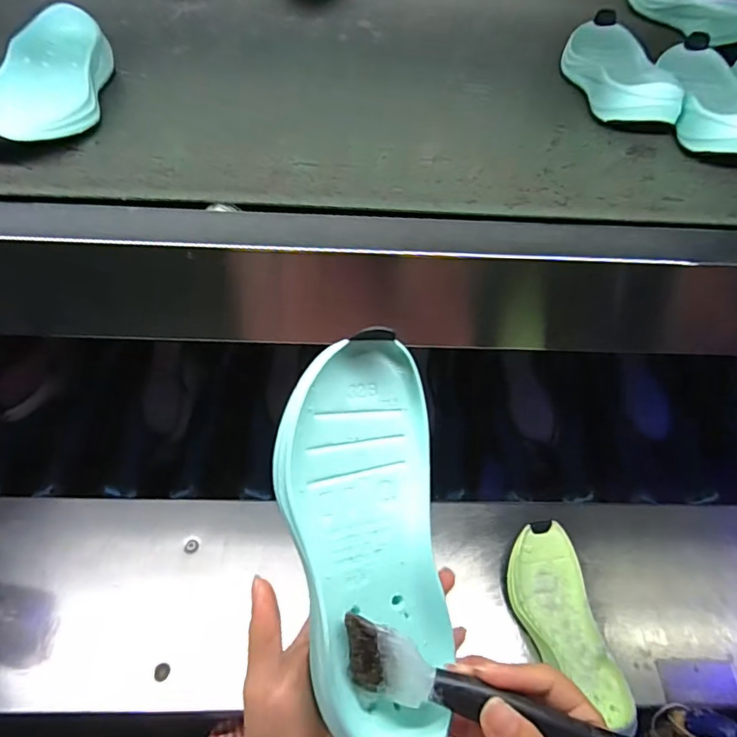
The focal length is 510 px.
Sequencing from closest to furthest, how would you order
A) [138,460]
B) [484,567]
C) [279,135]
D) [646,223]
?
[646,223]
[279,135]
[484,567]
[138,460]

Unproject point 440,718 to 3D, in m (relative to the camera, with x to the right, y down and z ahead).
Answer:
(0.038, 0.183, 0.260)

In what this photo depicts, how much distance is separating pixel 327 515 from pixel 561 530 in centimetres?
45.1

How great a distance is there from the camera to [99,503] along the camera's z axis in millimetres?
650

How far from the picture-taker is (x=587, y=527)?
0.681 meters

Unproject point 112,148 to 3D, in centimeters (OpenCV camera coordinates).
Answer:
(-21.1, -18.1, 43.7)

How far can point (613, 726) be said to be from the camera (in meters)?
0.506

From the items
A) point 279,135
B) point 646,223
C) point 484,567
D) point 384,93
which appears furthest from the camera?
point 484,567

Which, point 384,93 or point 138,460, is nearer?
point 384,93

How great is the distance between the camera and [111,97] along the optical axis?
49.5 cm

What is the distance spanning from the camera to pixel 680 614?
614 mm

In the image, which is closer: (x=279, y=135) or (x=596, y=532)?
(x=279, y=135)

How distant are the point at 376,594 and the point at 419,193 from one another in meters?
0.299

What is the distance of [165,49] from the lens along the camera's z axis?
1.877 feet

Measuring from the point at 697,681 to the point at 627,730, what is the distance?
0.134 meters

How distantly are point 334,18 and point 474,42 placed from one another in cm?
18.0

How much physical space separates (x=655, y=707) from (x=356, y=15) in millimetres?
898

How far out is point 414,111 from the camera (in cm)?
50.6

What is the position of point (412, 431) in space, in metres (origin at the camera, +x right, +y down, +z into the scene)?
(0.027, 0.038, 0.306)

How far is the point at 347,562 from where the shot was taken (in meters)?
0.276

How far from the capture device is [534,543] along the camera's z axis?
24.30 inches

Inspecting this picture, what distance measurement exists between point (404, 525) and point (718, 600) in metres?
0.572

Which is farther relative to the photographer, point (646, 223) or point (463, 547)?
point (463, 547)
